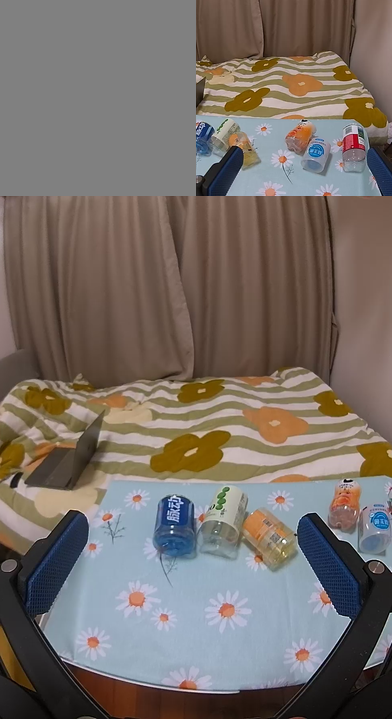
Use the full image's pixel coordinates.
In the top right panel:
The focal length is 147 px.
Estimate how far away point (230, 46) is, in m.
1.402
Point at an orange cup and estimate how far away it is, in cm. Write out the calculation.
Pixel: (300, 136)
Edge pixels: (291, 151), (307, 120)
Span in pixels = √((307 - 291)² + (151 - 120)²) = 35 px
True span ≈ 9.8 cm
Depth = focal length · true span / span in pixels = 147 · 9.8 / 35 = 41.2 cm
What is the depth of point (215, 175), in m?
0.069
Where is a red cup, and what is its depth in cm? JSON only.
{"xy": [354, 148], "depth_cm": 34.3}
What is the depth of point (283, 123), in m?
0.486
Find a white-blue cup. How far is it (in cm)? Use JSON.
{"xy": [316, 154], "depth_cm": 32.8}
